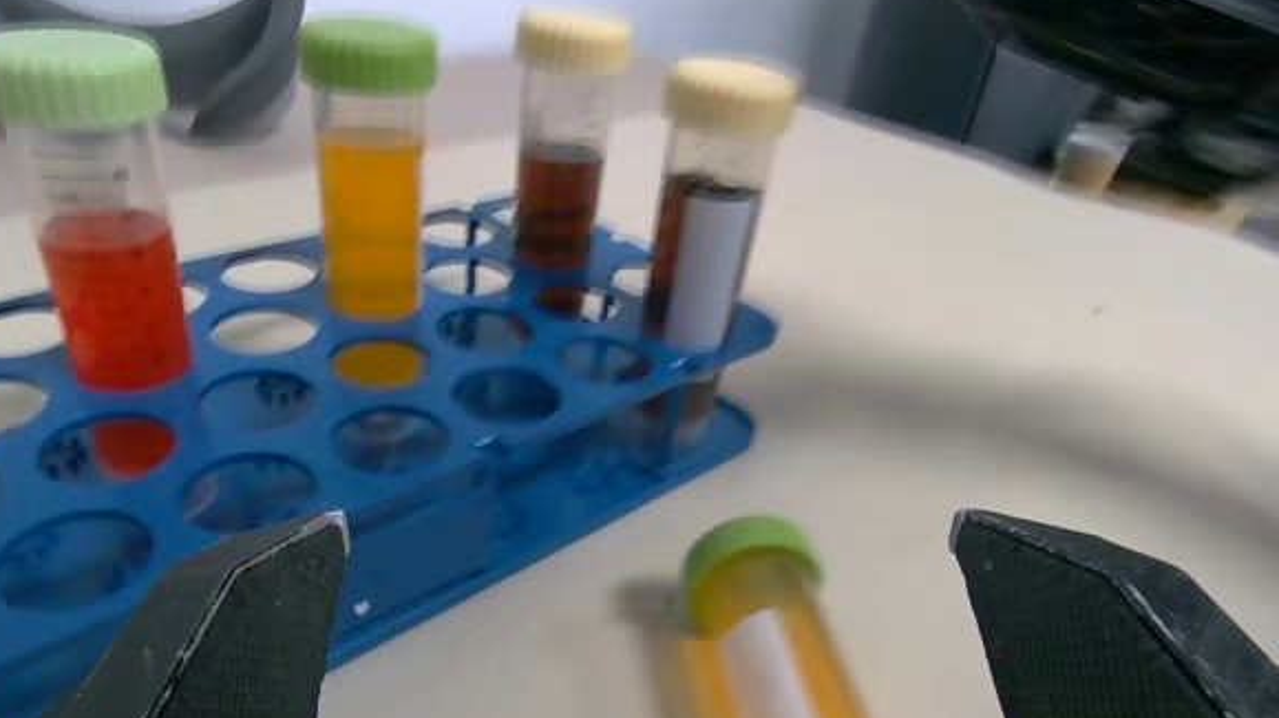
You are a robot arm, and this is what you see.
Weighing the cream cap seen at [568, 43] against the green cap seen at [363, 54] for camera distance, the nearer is the green cap.
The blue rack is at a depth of 21.8 cm.
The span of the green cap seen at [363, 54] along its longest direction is 3.6 cm.
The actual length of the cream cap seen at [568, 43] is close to 3.6 cm.
